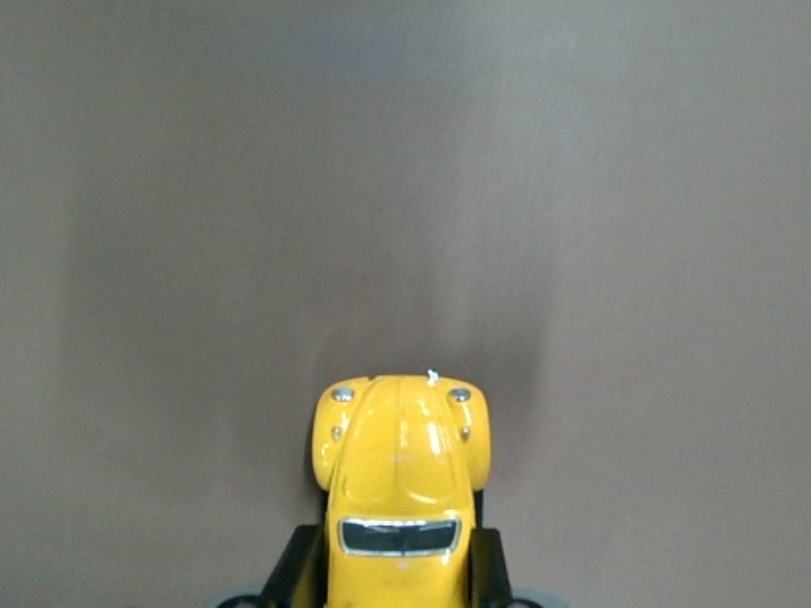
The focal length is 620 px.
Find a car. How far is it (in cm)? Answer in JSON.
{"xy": [399, 543], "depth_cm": 14.4}
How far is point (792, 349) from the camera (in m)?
0.189
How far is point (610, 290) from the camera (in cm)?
18.5
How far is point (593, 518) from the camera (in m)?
0.185
